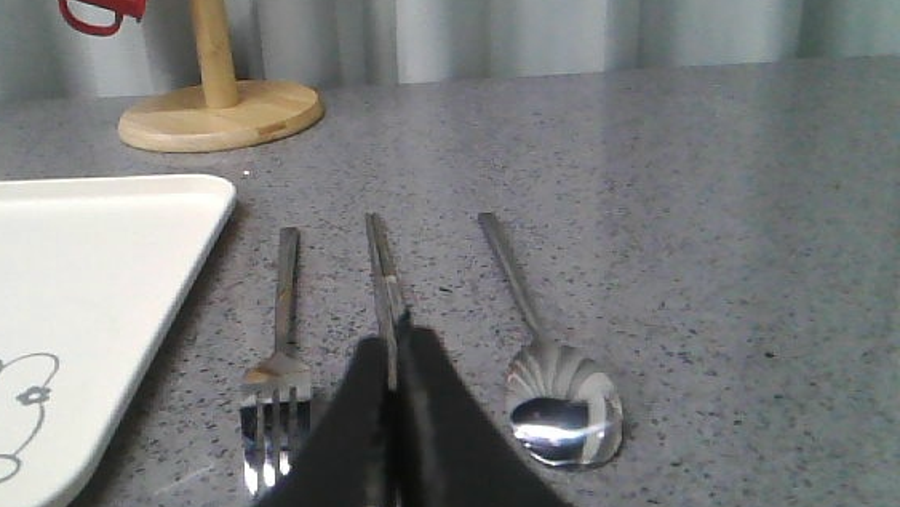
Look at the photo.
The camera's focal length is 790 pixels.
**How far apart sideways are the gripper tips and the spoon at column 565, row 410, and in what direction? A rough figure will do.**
Right: 5 centimetres

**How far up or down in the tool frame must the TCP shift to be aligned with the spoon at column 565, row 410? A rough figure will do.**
Down: 9 centimetres

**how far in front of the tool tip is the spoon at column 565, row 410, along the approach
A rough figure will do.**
~11 centimetres

